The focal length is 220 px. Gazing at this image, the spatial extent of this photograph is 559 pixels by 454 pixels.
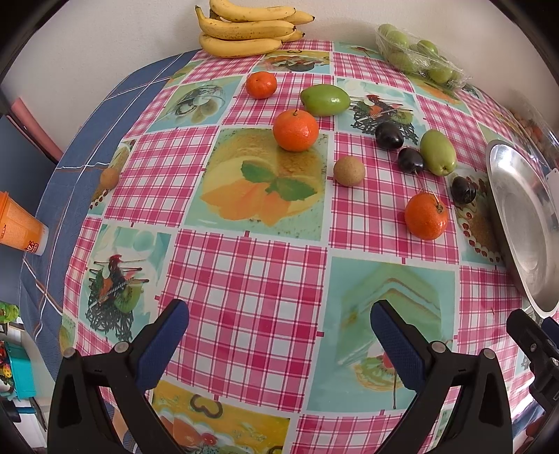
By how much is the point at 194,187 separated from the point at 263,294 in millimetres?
118

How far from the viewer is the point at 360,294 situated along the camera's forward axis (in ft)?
0.462

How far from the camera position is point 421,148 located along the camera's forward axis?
15.9 cm

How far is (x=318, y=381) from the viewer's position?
0.123 meters

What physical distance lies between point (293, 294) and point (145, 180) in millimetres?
197

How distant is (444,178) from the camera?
0.546 feet

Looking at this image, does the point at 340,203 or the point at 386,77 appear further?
the point at 386,77

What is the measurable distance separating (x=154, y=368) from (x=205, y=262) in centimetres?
10.2

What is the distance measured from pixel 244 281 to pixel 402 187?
0.518ft

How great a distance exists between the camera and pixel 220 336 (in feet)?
0.455

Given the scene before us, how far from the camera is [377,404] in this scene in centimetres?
11.0

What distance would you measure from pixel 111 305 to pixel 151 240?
77 millimetres

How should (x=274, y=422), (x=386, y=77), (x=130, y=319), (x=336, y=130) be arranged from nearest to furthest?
(x=274, y=422) < (x=130, y=319) < (x=336, y=130) < (x=386, y=77)

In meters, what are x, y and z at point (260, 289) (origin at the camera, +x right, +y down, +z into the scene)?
(-0.013, 0.035, 0.149)

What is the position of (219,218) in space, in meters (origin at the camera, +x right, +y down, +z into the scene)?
(-0.049, -0.018, 0.172)

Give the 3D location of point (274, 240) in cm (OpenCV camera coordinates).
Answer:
(-0.3, 0.0, 16.1)

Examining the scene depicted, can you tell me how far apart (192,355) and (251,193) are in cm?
13.8

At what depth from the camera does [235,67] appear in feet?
0.865

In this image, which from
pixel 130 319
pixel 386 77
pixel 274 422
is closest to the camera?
pixel 274 422

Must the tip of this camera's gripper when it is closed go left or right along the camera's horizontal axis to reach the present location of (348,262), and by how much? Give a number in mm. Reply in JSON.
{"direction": "right", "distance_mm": 51}

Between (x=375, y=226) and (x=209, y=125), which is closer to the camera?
(x=375, y=226)

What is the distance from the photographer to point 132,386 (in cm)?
4.4

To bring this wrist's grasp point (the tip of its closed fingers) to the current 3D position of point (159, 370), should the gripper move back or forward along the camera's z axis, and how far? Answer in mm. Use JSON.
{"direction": "back", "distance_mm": 64}

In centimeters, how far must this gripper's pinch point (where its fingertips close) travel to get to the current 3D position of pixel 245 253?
4.6

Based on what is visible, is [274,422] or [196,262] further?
[196,262]

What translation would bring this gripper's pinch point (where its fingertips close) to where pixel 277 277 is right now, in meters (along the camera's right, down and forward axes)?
(-0.001, -0.008, 0.021)

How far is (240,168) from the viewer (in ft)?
0.615
